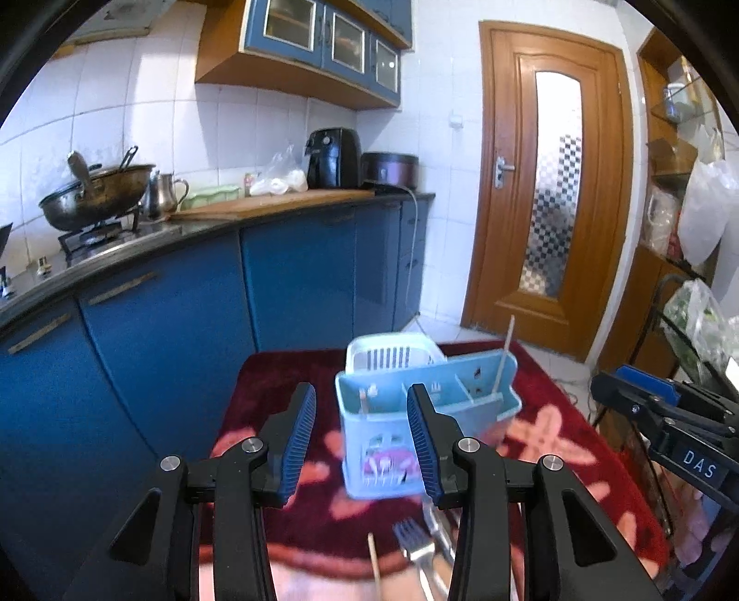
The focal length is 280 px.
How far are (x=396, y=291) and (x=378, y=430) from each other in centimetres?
121.4

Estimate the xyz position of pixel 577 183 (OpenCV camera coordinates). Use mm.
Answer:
(1100, -686, 1048)

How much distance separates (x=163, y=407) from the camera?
1.587ft

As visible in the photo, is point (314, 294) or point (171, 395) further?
point (314, 294)

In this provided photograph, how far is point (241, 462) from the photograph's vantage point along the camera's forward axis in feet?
0.222

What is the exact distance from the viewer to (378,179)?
1.320 meters

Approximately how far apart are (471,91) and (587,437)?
1.629 meters

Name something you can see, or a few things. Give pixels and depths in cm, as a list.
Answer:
- blue caddy (470, 418): 23.4 cm
- red-clothed worktop (277, 379): 45.4 cm

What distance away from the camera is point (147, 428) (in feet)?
1.474

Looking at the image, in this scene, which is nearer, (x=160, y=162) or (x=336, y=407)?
(x=336, y=407)

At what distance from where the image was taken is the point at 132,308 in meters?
0.392

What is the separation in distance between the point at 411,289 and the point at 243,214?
1.190 metres

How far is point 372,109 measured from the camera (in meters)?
1.413

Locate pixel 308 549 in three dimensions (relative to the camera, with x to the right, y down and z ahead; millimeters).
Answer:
(-54, 227, 207)

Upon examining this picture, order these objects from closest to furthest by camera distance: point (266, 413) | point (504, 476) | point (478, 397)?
point (504, 476) → point (478, 397) → point (266, 413)

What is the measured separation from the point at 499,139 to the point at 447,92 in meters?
0.402

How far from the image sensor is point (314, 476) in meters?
0.298

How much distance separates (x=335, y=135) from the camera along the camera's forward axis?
986mm
